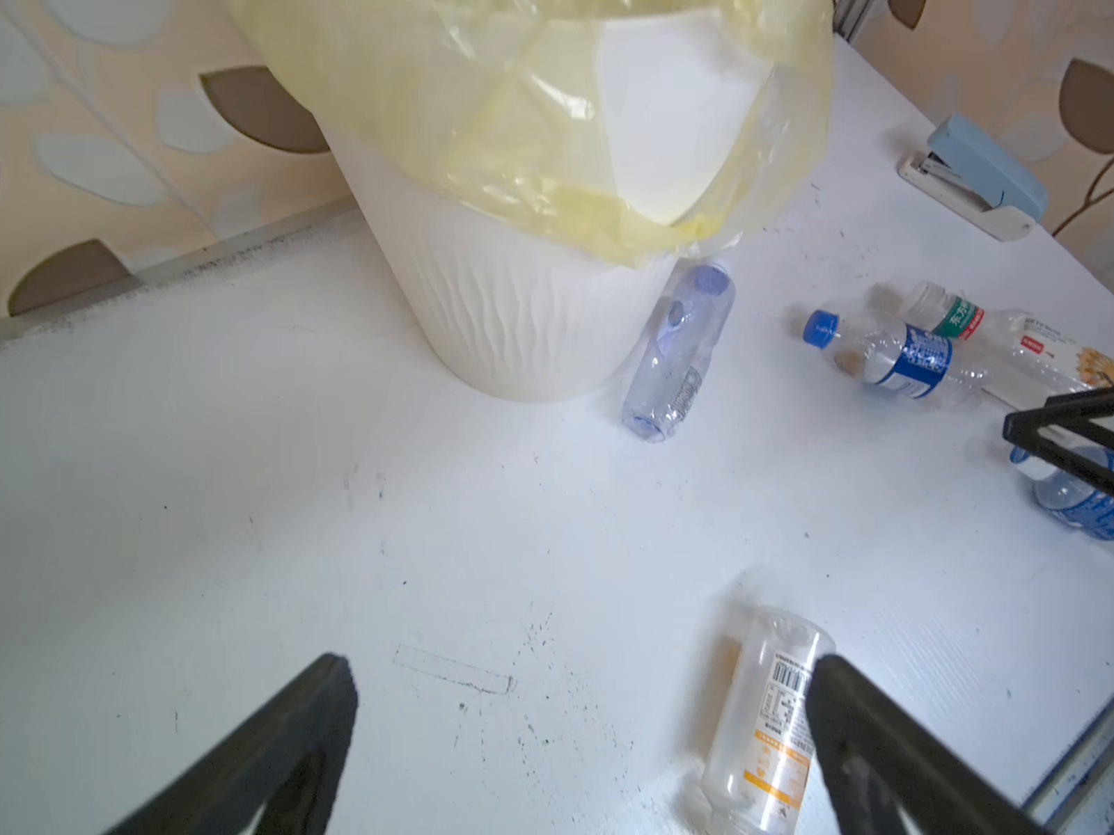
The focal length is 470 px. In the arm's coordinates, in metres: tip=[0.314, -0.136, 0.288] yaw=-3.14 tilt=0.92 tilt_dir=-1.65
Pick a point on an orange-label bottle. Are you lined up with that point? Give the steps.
Orange-label bottle: pixel (766, 722)
Spot straight below the gripper: (544, 663)
Offset right in the image: about 0.136 m
Offset up in the image: about -0.031 m
Image right, in the arm's axes = (cos(yaw), sin(yaw)) = (cos(-3.14), sin(-3.14)) = (-1.000, -0.002)
Image up, in the arm's axes = (-sin(yaw), cos(yaw)) = (0.002, -1.000)
Move = offset right * image right + offset up * image up = 0.136 * (-1.000, -0.002) + (-0.031) * (0.002, -1.000) = (-0.136, 0.031) m
Target = tip + move = (0.314, -0.136) + (-0.136, 0.031) = (0.178, -0.105) m
Distance to move = sqrt((-0.136)^2 + 0.031^2) = 0.139 m
Lined up (within 0.02 m)? 0.139 >= 0.02, so no
